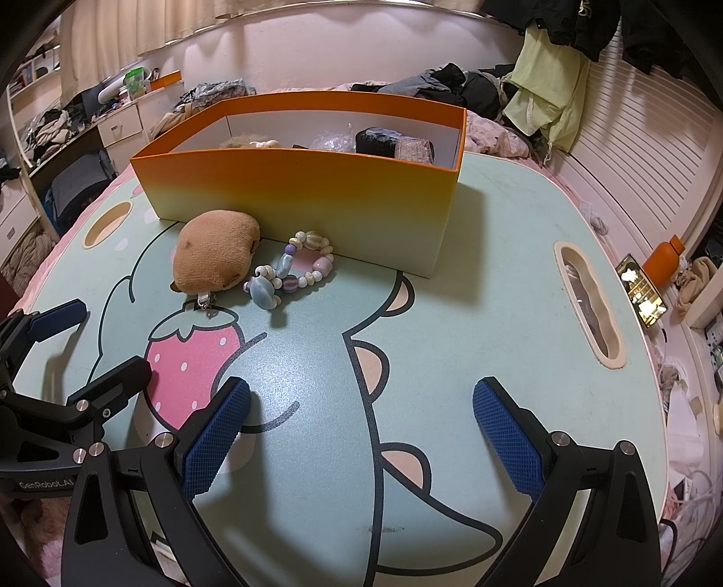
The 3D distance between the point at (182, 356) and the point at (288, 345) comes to 6.0 centimetres.
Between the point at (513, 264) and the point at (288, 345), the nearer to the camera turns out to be the point at (288, 345).
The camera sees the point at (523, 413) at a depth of 7.7 centimetres.
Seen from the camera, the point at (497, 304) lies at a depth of 14.2 centimetres.
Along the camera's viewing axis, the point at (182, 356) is 12.4 centimetres out.
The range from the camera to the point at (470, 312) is 14.0 centimetres.
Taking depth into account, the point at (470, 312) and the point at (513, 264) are 5.4 centimetres apart.
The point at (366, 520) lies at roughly 8.3 centimetres from the camera.
